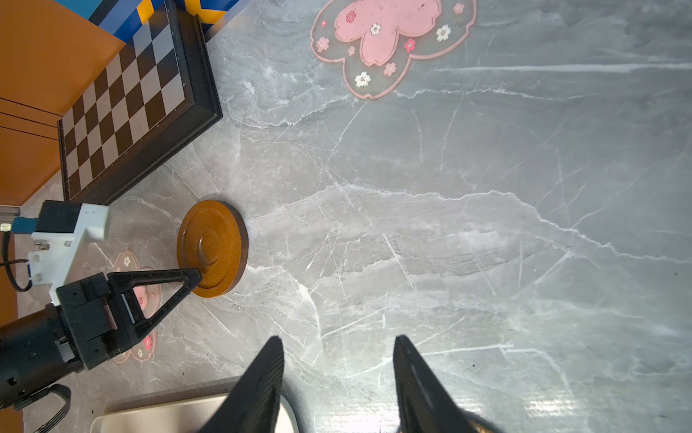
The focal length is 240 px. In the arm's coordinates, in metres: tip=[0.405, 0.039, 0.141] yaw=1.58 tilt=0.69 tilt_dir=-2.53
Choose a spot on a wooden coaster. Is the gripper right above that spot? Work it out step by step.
Wooden coaster: pixel (212, 235)
Going straight down, the gripper lands at: (397, 283)
Error right in the image ≈ -0.215 m
Error up in the image ≈ 0.039 m
Image right, in the arm's axes = (cos(yaw), sin(yaw)) = (cos(1.58), sin(1.58)) = (-0.009, 1.000)
Image up, in the arm's axes = (-sin(yaw), cos(yaw)) = (-1.000, -0.009)
Move = error right × image right + error up × image up = -0.215 × (-0.009, 1.000) + 0.039 × (-1.000, -0.009) = (-0.037, -0.215) m
Goal = tip + move = (0.405, 0.039) + (-0.037, -0.215) = (0.368, -0.176) m
Distance to move = √((-0.037)² + (-0.215)²) = 0.218 m
Lined up (within 0.02 m)? 0.218 ≥ 0.02, so no
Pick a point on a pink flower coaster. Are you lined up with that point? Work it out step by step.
Pink flower coaster: pixel (393, 32)
Going straight down, the gripper lands at: (397, 283)
Error right in the image ≈ 0.002 m
Error up in the image ≈ 0.214 m
Image right, in the arm's axes = (cos(yaw), sin(yaw)) = (cos(1.58), sin(1.58)) = (-0.009, 1.000)
Image up, in the arm's axes = (-sin(yaw), cos(yaw)) = (-1.000, -0.009)
Move = error right × image right + error up × image up = 0.002 × (-0.009, 1.000) + 0.214 × (-1.000, -0.009) = (-0.214, 0.000) m
Goal = tip + move = (0.405, 0.039) + (-0.214, 0.000) = (0.191, 0.039) m
Distance to move = √((-0.214)² + 0.000²) = 0.214 m
Lined up (within 0.02 m)? 0.214 ≥ 0.02, so no
